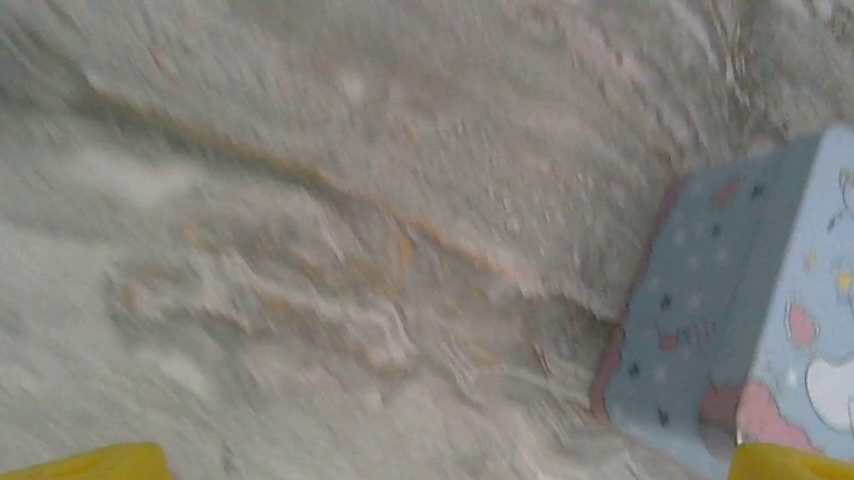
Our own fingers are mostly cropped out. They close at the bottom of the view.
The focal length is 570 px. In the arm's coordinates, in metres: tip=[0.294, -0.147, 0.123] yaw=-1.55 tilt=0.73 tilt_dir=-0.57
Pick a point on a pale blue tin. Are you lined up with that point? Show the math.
Pale blue tin: at (757, 305)
Where the gripper would land, going straight down: (295, 403)
Error right in the image ≈ 0.132 m
Error up in the image ≈ 0.031 m
Image right, in the arm's axes = (cos(yaw), sin(yaw)) = (cos(-1.55), sin(-1.55)) = (0.021, -1.000)
Image up, in the arm's axes = (-sin(yaw), cos(yaw)) = (1.000, 0.021)
Move = error right · image right + error up · image up = 0.132 · (0.021, -1.000) + 0.031 · (1.000, 0.021) = (0.034, -0.131) m
Goal = tip + move = (0.294, -0.147) + (0.034, -0.131) = (0.328, -0.278) m
Length of the move = √(0.034² + (-0.131)²) = 0.135 m
Lined up (within 0.02 m)? 0.135 ≥ 0.02, so no
